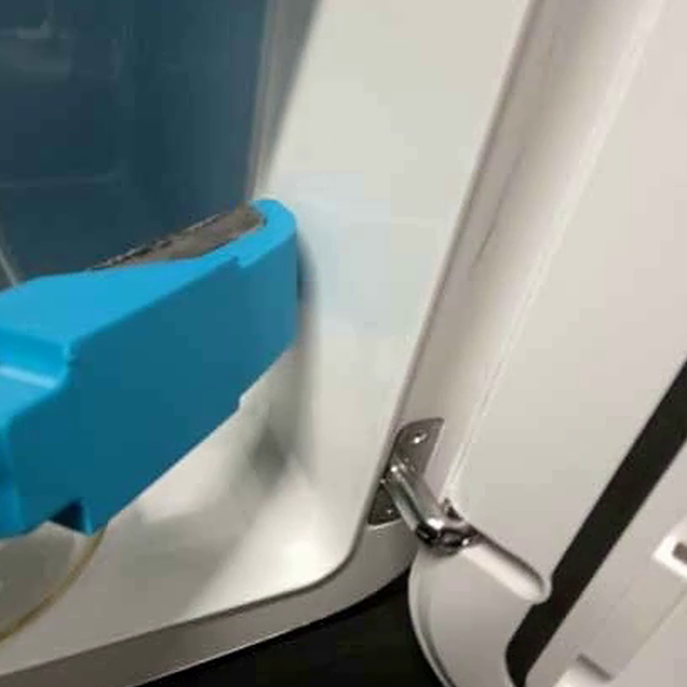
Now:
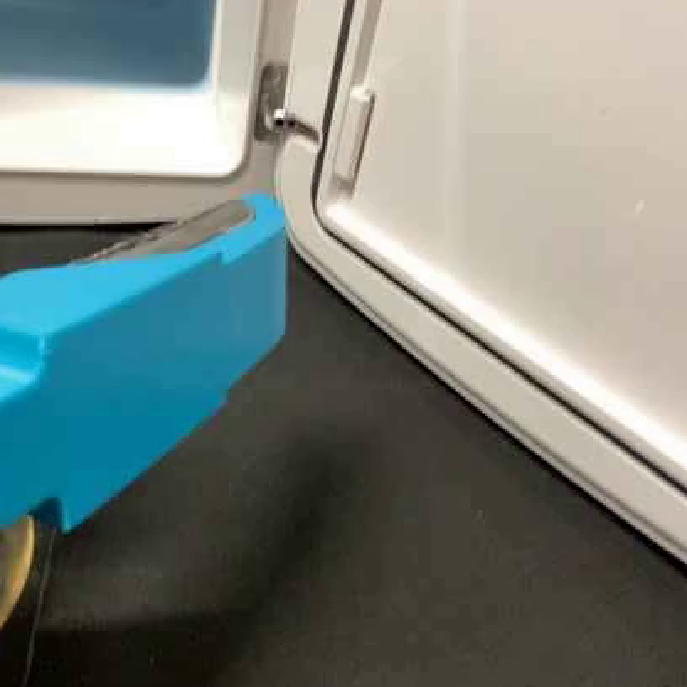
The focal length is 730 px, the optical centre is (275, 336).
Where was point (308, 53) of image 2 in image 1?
[529, 442]
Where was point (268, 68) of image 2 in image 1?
[414, 425]
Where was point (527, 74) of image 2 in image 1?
out of view
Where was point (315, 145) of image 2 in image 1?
[533, 590]
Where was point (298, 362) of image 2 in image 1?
out of view
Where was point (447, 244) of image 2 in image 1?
out of view
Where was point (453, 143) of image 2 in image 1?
out of view
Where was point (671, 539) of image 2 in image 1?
out of view
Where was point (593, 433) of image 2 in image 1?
out of view
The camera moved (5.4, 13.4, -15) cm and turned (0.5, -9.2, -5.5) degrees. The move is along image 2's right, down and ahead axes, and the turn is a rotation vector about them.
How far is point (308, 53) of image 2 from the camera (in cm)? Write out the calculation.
In image 1: (529, 442)
Lens distortion: small
Without the rotation = (529, 442) rotated by (-0.5, 9.2, 5.5) degrees = (657, 488)
Parallax in y = 488 - 53 = 435 px
Pixels from centre = 488 - 336 = 152 px
Depth = (focal length * move down - pixels from centre * move ahead) / parallax = (730 * 13.4 - 152 * (-15)) / 435 = (9782 - (-2280)) / 435 = 12062 / 435 = 27.7 cm
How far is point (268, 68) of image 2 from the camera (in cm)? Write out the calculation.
In image 1: (414, 425)
Lens distortion: small
Without the rotation = (414, 425) rotated by (-0.5, 9.2, 5.5) degrees = (530, 455)
Parallax in y = 455 - 68 = 387 px
Pixels from centre = 455 - 336 = 119 px
Depth = (focal length * move down - pixels from centre * move ahead) / parallax = (730 * 13.4 - 119 * (-15)) / 387 = (9782 - (-1785)) / 387 = 11567 / 387 = 29.9 cm
